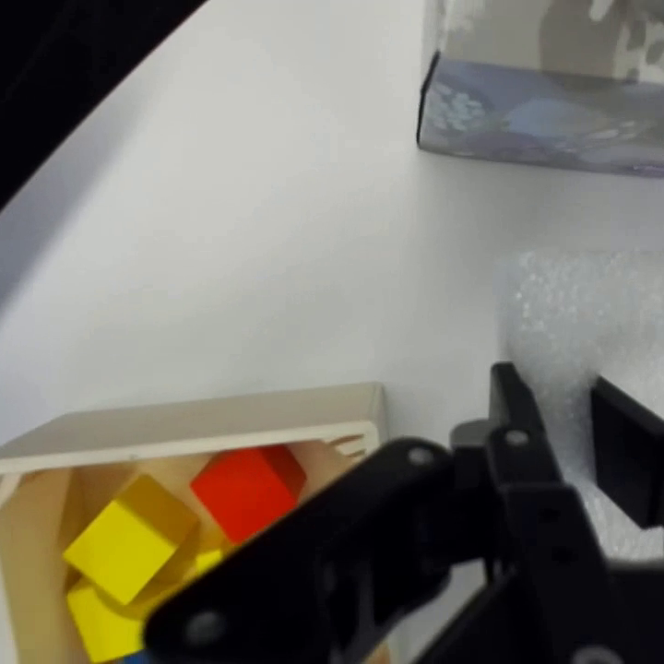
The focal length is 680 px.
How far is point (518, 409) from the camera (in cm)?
14.3
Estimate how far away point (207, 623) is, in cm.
8.3
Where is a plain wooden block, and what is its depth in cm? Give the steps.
Pixel: (146, 522)
Opposite edges: (102, 511), (162, 566)
Span in the image = √((162 − 102)² + (566 − 511)²) = 81 px
Actual span ≈ 2.9 cm
Depth = focal length × actual span / span in the image = 680 × 2.9 / 81 = 24.3 cm
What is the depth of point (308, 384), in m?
0.273
